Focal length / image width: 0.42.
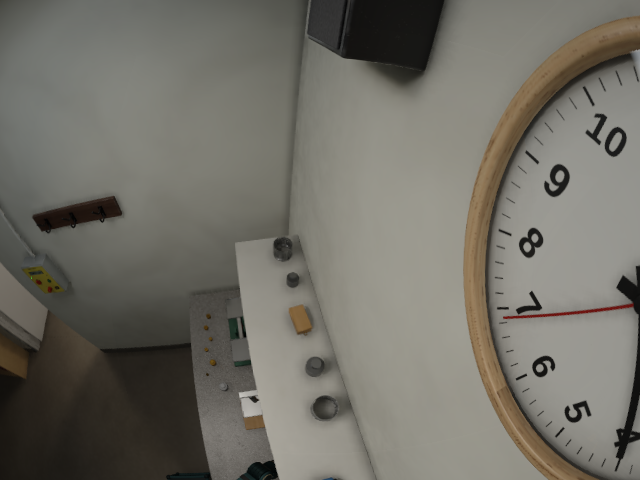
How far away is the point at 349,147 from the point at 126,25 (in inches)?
29.44

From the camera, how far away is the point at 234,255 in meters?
1.36

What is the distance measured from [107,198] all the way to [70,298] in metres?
1.01

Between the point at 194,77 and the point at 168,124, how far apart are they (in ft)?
0.61

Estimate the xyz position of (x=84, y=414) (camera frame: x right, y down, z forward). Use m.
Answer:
(-2.133, 1.581, 1.423)

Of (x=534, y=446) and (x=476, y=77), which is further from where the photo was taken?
(x=476, y=77)

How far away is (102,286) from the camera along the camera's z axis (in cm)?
122.7

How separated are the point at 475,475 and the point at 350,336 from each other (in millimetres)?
450

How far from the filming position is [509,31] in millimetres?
140

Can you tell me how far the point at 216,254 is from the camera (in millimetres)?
1314

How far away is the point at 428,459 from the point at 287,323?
61.2 cm

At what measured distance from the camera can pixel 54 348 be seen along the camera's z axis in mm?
1702

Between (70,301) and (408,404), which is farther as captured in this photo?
(70,301)

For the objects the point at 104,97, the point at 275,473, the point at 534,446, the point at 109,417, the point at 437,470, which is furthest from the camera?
the point at 109,417

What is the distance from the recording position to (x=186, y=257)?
1266mm

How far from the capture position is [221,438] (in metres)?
1.01

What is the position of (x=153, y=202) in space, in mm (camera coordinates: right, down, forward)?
(-683, -154, 964)

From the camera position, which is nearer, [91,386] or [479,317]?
[479,317]

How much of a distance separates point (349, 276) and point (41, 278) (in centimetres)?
161.7

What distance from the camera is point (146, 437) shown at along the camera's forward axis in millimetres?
1493

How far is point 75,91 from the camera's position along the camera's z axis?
20.56 inches

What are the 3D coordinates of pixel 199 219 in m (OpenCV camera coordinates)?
(-0.529, -0.090, 1.111)

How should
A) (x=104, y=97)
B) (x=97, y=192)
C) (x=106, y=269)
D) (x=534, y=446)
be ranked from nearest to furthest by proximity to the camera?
(x=534, y=446) → (x=104, y=97) → (x=97, y=192) → (x=106, y=269)
